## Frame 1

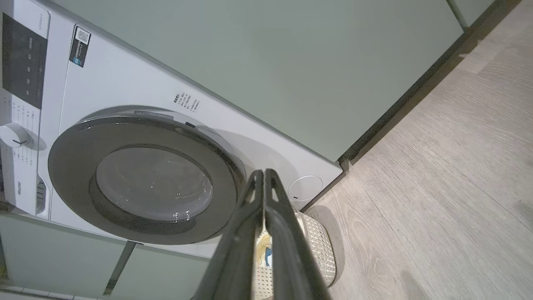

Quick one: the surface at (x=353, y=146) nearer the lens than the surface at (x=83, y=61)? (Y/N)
N.
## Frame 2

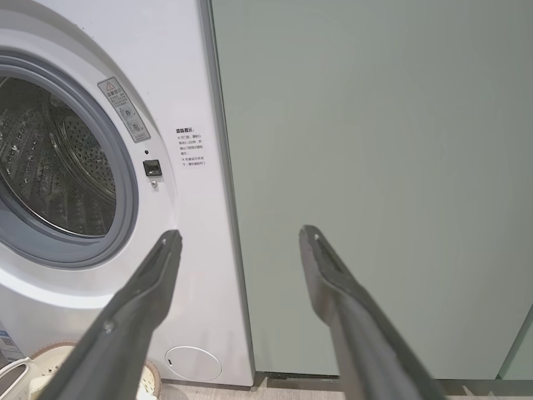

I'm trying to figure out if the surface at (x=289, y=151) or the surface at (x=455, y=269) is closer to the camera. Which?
The surface at (x=289, y=151).
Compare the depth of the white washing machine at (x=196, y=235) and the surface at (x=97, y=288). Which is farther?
The surface at (x=97, y=288).
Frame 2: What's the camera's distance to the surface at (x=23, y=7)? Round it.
0.28m.
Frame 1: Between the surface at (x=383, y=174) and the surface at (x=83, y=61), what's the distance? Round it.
0.69m.
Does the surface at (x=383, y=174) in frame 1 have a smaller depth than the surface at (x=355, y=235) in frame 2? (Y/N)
N.
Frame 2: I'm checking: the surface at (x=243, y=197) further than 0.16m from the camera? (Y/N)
Y.
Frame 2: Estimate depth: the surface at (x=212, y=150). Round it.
0.33m.
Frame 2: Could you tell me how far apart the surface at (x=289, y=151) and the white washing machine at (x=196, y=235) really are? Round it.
0.17m.
